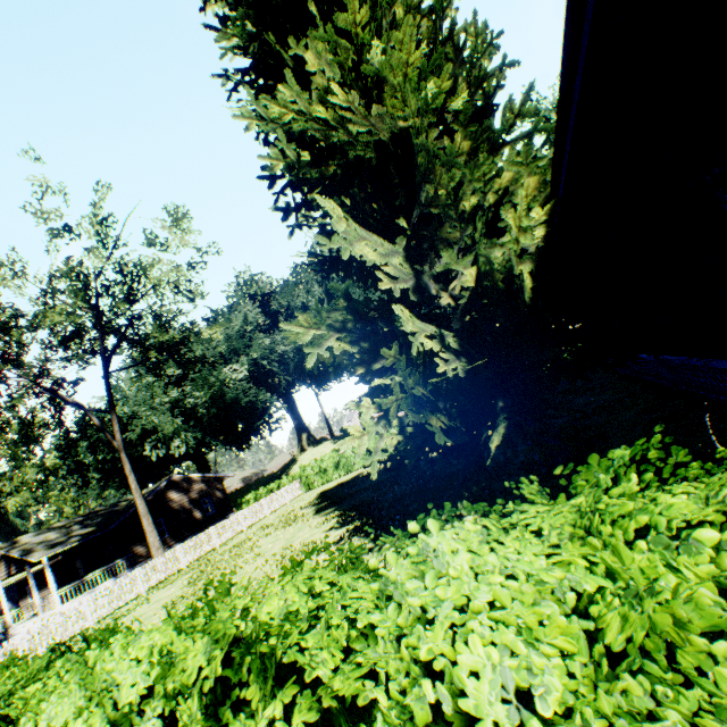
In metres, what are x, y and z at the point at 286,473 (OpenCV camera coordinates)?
(-11.52, 16.47, 54.62)

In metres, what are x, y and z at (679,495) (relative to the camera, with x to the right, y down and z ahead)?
(1.35, 0.56, 1.55)

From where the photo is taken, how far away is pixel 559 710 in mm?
1060

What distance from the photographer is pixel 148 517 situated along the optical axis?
22641mm

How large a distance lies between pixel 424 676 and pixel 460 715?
0.23 meters

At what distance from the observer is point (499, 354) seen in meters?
6.70

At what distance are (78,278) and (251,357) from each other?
2661cm

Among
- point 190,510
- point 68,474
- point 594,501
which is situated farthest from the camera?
point 68,474

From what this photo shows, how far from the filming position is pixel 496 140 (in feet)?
24.6

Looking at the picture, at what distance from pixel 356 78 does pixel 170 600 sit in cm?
1874

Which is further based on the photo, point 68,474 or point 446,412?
point 68,474

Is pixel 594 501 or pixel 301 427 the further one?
pixel 301 427

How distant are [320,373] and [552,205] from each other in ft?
168

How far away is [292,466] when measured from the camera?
2192 inches

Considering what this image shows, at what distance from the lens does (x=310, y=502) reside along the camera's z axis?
2400cm

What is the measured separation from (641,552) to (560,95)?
11.7 ft

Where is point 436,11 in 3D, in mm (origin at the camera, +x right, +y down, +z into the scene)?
(1644, -7889, 8156)

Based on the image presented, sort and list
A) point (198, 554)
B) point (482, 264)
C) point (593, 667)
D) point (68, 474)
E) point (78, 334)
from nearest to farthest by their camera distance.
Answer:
point (593, 667) → point (482, 264) → point (78, 334) → point (198, 554) → point (68, 474)

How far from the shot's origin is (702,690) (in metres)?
0.89

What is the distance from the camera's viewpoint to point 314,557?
10.8 metres

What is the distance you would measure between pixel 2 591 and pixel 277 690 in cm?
3957

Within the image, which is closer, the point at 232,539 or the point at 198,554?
the point at 198,554

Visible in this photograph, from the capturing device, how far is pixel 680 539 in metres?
1.04
